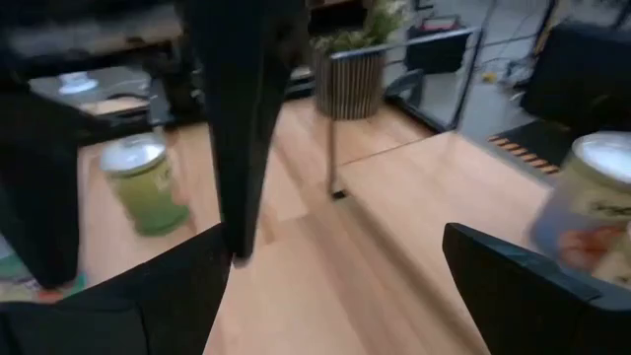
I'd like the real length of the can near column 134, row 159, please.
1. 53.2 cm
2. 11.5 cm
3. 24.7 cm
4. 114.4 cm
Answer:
2
